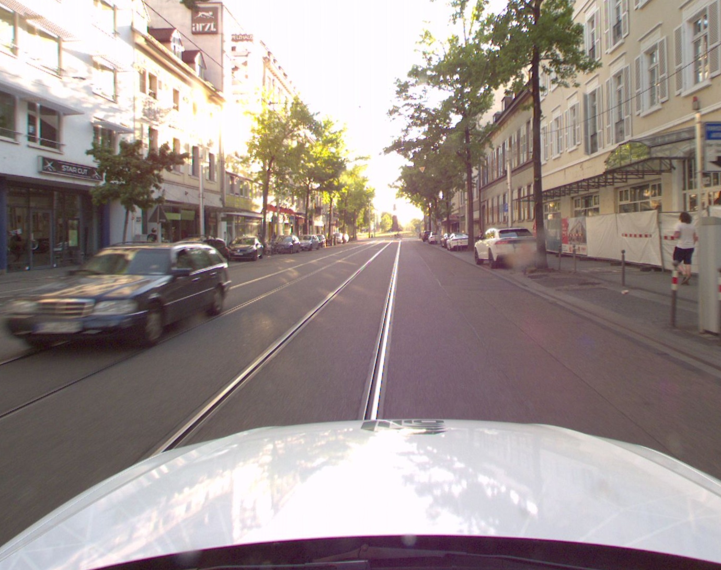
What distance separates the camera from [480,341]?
23.2 ft

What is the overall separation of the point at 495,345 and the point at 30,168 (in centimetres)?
1967

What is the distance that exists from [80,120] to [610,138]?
2300cm

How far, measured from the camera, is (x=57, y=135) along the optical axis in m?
21.2

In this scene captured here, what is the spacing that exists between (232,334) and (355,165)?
65242 mm

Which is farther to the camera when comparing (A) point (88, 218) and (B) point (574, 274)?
(A) point (88, 218)

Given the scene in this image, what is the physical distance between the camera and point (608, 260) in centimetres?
2126

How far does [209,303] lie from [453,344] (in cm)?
486

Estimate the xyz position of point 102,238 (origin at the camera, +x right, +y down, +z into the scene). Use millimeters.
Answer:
(-12643, -2348, 25988)

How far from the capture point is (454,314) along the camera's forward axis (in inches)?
362

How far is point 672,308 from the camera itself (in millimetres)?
9338

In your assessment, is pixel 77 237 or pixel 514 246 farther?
pixel 77 237

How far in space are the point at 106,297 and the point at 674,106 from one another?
17.2m

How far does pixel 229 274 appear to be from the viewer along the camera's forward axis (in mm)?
10546

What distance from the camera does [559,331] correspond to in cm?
762

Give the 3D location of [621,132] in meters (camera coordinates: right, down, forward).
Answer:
(11.00, -6.29, 19.96)

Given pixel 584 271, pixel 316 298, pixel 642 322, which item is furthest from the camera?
pixel 584 271

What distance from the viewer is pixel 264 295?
13.2m

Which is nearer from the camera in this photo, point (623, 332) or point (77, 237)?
point (623, 332)

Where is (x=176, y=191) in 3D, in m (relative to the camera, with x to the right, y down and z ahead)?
(-11.14, -5.77, 31.60)

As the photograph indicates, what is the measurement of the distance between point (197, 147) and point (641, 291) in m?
30.5

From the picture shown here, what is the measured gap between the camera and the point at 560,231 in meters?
26.0

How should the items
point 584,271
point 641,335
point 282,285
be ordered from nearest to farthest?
point 641,335 < point 282,285 < point 584,271
